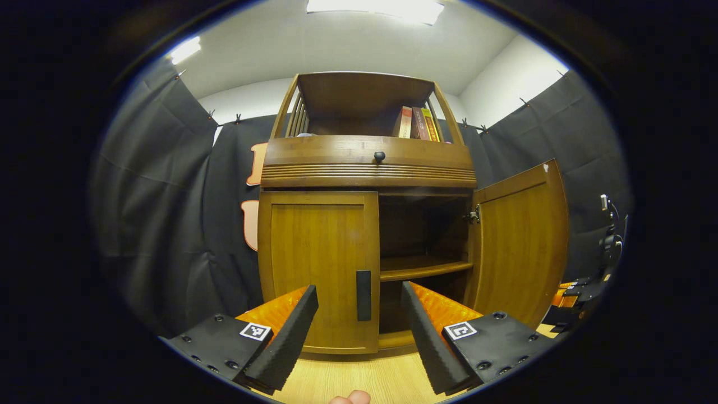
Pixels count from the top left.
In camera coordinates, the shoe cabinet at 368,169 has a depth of 414 mm.
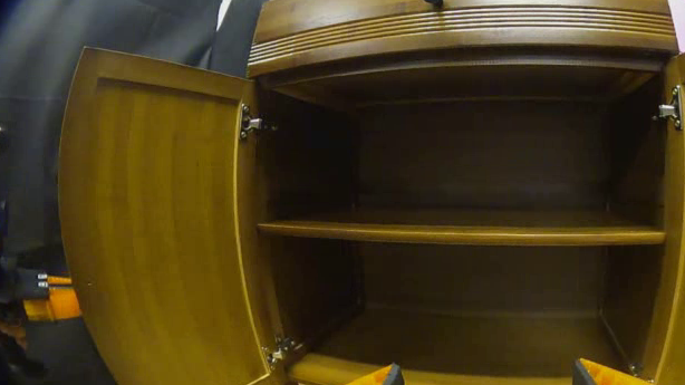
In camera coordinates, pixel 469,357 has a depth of 553 mm.
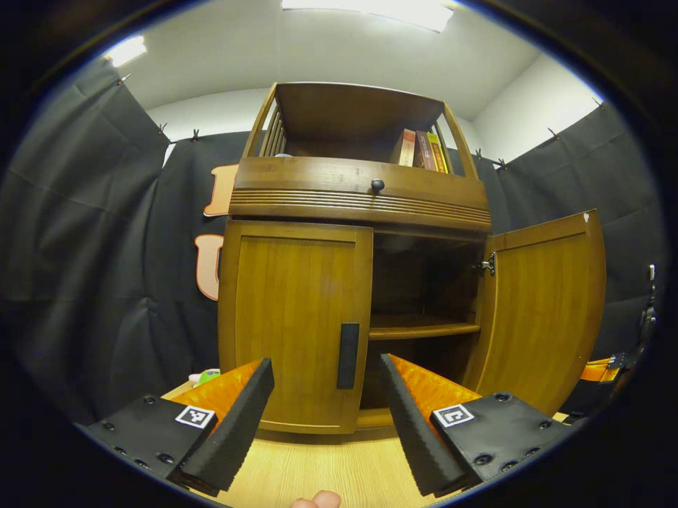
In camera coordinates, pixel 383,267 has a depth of 740 mm.
